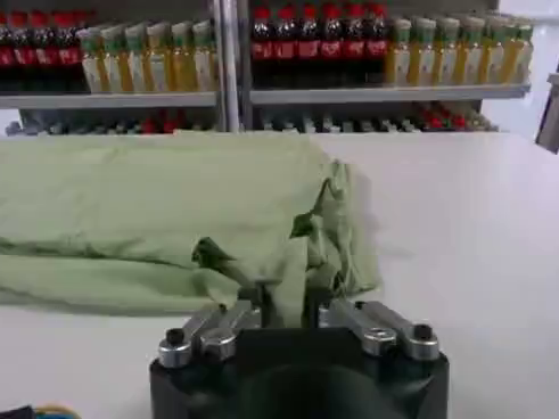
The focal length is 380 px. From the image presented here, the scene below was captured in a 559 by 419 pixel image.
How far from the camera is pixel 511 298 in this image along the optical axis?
0.24 metres

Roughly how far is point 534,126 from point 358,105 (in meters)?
0.91

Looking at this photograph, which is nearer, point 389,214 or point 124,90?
point 389,214

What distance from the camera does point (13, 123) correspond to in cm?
144.6

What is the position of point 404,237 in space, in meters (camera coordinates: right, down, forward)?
(0.101, 0.023, 0.304)

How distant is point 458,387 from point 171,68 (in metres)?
1.25

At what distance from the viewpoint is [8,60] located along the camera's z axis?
119.8 centimetres

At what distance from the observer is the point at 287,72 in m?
1.23

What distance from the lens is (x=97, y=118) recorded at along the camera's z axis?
4.875 feet

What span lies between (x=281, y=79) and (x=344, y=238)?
3.426 feet

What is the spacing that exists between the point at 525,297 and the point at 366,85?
1.08m

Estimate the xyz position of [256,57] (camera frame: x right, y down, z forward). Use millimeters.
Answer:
(-72, -474, 1185)

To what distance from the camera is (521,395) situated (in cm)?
17.6

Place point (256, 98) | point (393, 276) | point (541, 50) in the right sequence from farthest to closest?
point (541, 50) > point (256, 98) > point (393, 276)

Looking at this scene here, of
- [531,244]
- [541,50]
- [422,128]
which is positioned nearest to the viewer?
[531,244]

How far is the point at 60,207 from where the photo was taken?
13.73 inches

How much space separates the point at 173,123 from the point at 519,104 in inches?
58.70

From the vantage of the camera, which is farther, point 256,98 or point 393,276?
point 256,98

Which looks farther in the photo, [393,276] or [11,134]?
[11,134]

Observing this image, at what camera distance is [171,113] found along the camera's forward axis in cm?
142.8

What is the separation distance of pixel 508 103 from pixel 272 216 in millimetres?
1757

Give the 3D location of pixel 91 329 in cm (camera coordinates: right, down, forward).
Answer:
(-11.0, 7.0, 21.7)

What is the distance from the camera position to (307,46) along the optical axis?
118.1cm
